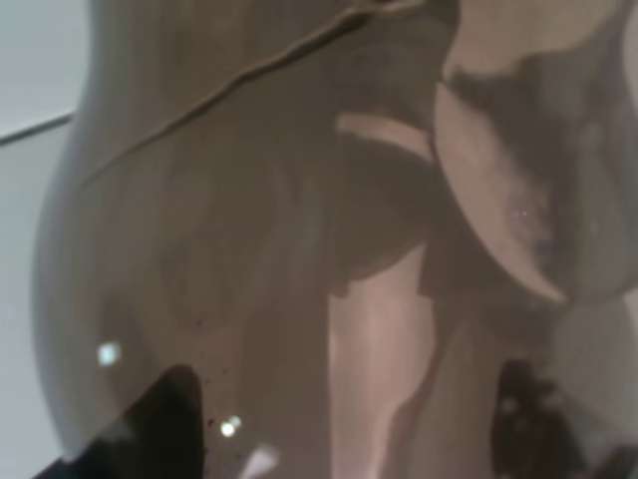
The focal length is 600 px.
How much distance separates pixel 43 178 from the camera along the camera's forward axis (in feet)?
1.06

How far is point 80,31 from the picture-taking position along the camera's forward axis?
13.23 inches

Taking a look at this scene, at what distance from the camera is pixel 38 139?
0.33m

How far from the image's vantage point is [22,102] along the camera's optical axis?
33.1 cm

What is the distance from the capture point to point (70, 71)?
0.34m

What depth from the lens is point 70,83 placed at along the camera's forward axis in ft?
1.10

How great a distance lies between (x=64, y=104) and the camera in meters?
0.33

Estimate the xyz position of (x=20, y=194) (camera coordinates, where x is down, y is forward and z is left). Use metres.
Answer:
(-0.022, 0.320, 0.155)

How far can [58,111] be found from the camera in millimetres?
333

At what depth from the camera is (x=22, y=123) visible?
0.33 metres
